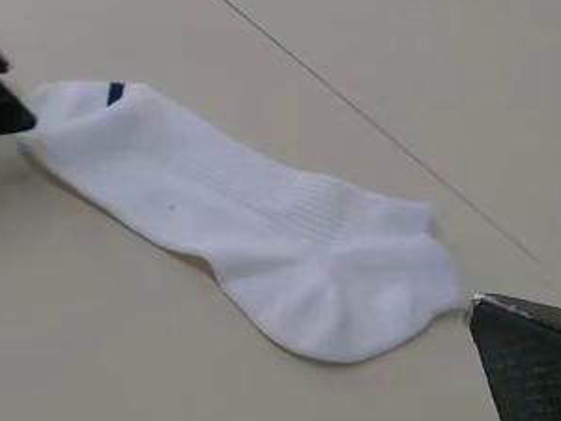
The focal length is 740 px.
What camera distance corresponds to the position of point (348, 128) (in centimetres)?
37.8

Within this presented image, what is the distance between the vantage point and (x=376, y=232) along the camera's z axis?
0.997 ft

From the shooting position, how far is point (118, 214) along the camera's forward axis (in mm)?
298

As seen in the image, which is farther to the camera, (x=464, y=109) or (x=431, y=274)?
(x=464, y=109)

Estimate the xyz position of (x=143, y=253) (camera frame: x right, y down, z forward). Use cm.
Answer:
(-5.5, 1.7, 28.7)

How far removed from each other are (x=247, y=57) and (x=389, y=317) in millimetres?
194

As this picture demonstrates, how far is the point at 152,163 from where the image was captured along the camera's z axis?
1.061ft

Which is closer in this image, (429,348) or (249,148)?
(429,348)

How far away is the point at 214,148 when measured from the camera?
1.108 ft

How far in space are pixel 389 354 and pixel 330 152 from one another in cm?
12.1

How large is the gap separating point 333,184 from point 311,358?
9.0cm

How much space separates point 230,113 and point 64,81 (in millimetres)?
86

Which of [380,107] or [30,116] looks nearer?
[30,116]

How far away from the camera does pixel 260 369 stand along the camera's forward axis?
0.256 metres

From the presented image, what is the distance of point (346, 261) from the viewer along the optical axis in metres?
0.290

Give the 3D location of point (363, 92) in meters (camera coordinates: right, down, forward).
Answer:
(0.043, -0.063, 0.407)

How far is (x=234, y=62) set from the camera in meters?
0.407

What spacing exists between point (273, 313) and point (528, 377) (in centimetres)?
18.2

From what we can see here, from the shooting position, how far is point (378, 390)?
258 millimetres

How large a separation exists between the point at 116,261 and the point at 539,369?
0.696 ft

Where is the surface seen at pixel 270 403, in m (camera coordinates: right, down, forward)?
(-0.004, 0.065, 0.246)
